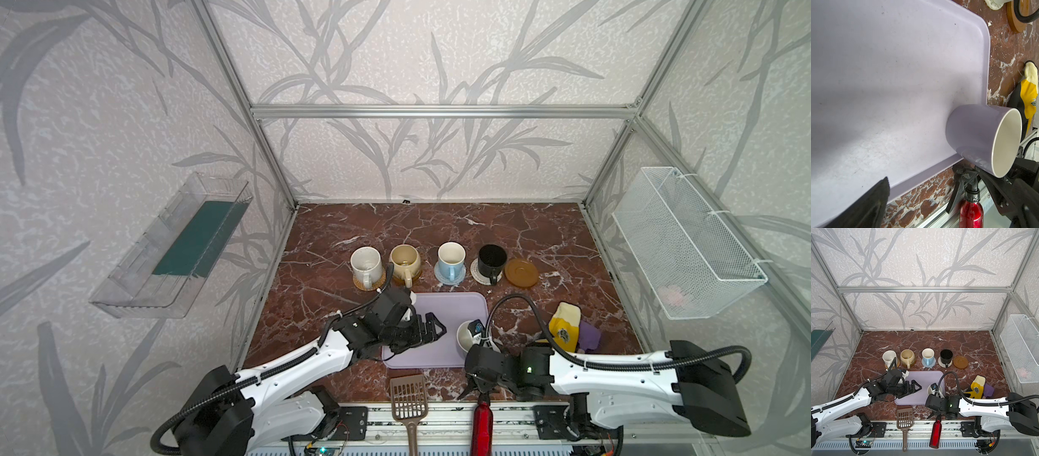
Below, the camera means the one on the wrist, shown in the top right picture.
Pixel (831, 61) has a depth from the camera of 4.9 inches.
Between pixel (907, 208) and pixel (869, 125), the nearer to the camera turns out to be pixel (869, 125).
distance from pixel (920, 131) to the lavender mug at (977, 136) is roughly 3.0 inches
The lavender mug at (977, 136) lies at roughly 5.8 inches from the camera.
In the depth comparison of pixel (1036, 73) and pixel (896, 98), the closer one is pixel (896, 98).
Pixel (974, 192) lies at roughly 9.3 inches from the camera.
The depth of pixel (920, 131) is 7.1 inches.
